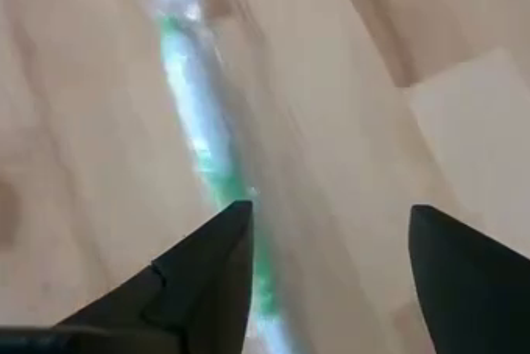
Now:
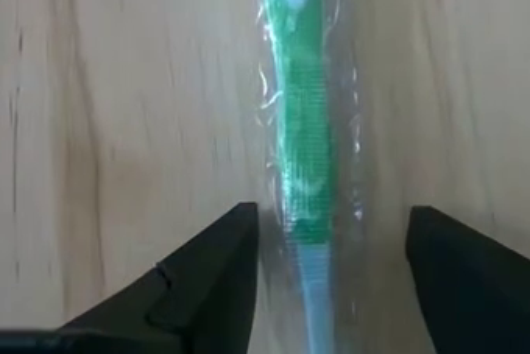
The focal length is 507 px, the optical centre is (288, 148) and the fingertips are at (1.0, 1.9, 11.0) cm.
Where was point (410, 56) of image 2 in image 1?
[298, 183]
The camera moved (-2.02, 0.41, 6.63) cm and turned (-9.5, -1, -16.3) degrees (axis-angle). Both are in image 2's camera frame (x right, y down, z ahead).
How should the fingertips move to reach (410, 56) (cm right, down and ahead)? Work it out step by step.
Same point in image 1: (298, 183)
Lens distortion: small
With the camera's turn undone = (298, 183) rotated by (9.5, 1, 16.3) degrees = (308, 103)
Shift in x = 308 − 410 = -102 px
Pixels from centre = 308 − 288 = 20 px
Depth = (focal length × move right − pixels from centre × move ahead) / shift = (507 × (-2.02) − 20 × 6.63) / (-102) = (-1024.14 − 132.6) / (-102) = -1156.74 / (-102) = 11.3 cm
Right of the camera = (x − centre x) × depth / focal length = (410 − 288) × 11.3 / 507 = 2.7 cm
Down from the camera = (y − centre y) × depth / focal length = (56 − 148) × 11.3 / 507 = -2.1 cm
Offset = (right, down, depth) − fingertips = (2.7, -2.1, 11.3) − (1.0, 1.9, 11.0) = (1.7, -4.0, 0.3) cm
If I closed now, would that point be between the fingertips? no
